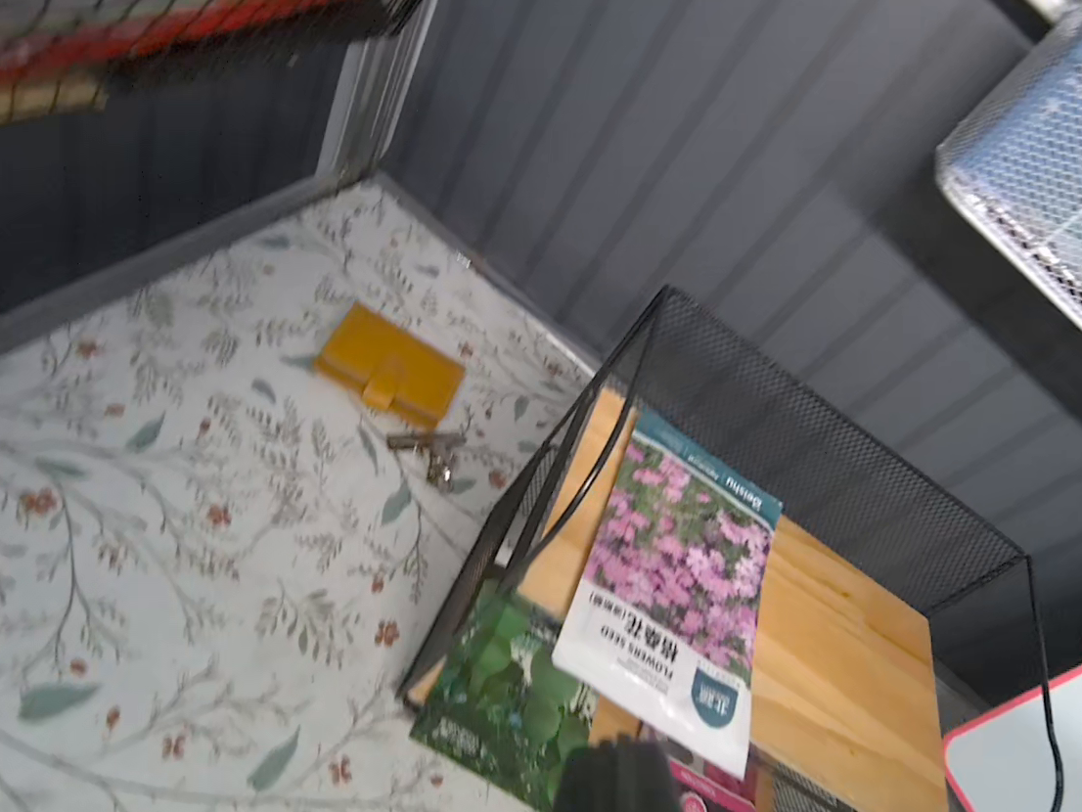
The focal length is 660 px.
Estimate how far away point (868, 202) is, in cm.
54.5
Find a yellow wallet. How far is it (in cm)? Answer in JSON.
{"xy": [376, 358], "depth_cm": 53.5}
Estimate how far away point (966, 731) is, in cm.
56.7
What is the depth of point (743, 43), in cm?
52.3
